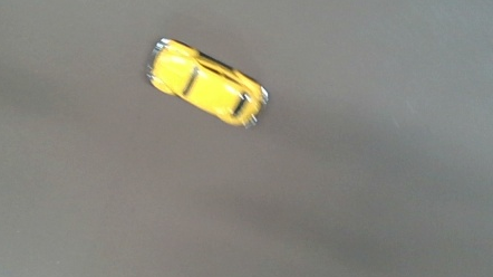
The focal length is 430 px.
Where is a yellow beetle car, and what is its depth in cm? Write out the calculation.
Pixel: (183, 72)
Endpoints: (196, 105), (217, 61)
Size in the image = sqrt((217 - 196)**2 + (105 - 61)**2) = 49 px
True size ~ 4.7 cm
Depth = focal length * true size / size in the image = 430 * 4.7 / 49 = 41.2 cm
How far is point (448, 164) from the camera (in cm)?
42.4
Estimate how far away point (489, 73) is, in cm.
39.1
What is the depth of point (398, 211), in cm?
44.6
